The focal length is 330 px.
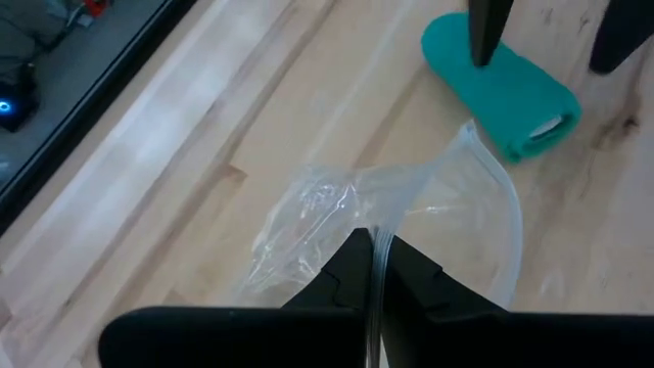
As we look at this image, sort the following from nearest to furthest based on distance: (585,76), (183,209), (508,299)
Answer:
(508,299) → (585,76) → (183,209)

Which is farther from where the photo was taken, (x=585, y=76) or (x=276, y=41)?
(x=276, y=41)

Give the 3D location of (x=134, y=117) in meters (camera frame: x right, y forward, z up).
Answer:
(-0.206, 0.346, 0.075)

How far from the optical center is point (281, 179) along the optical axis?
0.253 m

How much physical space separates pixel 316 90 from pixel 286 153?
0.208 feet

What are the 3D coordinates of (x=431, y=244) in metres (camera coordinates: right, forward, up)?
(0.061, 0.198, -0.034)

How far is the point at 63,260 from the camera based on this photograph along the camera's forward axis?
0.288m

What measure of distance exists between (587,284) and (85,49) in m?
2.649

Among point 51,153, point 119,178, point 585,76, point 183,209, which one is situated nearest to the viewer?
point 585,76

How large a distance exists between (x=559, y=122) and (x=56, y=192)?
17.07 inches

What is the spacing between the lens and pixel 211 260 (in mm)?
242

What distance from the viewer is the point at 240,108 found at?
30.2cm

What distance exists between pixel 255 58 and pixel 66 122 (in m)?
0.224

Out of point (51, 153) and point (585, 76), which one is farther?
point (51, 153)

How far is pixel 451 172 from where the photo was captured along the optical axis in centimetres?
21.5

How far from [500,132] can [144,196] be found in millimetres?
284

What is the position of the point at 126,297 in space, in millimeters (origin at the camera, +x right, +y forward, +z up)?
(-156, 251, -84)

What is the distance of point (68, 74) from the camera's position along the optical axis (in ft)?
6.463

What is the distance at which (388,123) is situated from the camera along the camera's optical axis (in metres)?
0.245

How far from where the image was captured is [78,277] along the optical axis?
0.275 m

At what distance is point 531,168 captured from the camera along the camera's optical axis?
19.9cm

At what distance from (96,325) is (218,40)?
0.964 feet
